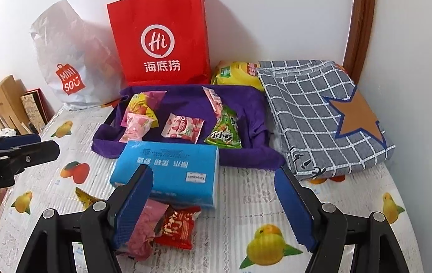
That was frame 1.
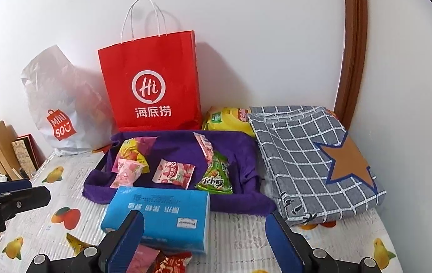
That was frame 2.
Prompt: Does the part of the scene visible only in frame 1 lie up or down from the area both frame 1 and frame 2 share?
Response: down

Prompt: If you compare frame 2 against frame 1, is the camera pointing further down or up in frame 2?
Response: up

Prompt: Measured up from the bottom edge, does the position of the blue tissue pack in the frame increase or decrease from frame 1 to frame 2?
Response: decrease

